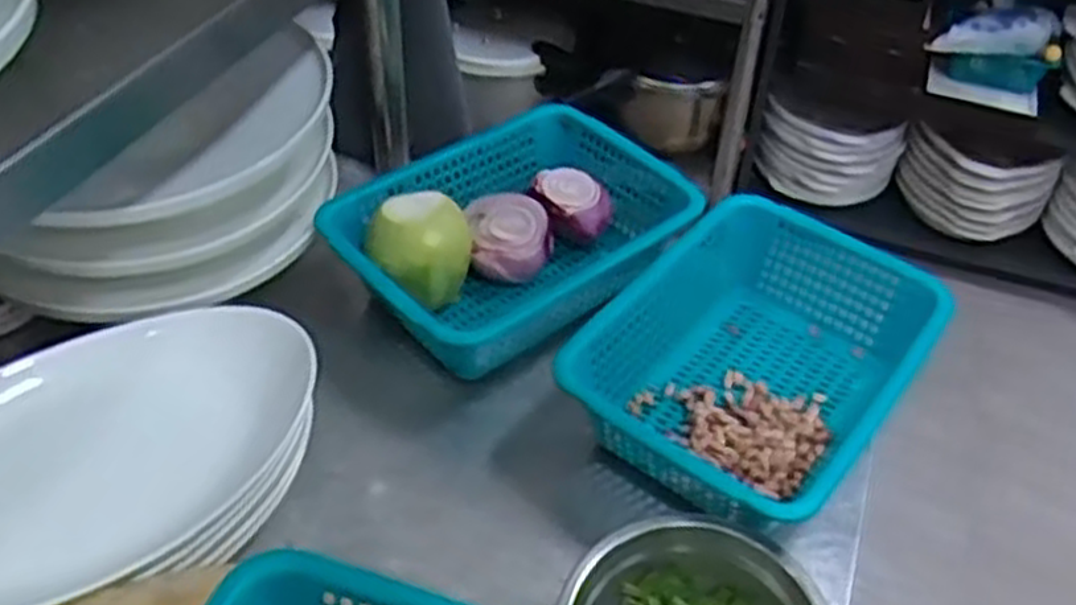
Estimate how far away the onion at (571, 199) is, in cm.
92.6
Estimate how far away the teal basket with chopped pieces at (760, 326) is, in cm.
78.7
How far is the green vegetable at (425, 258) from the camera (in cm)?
82.9
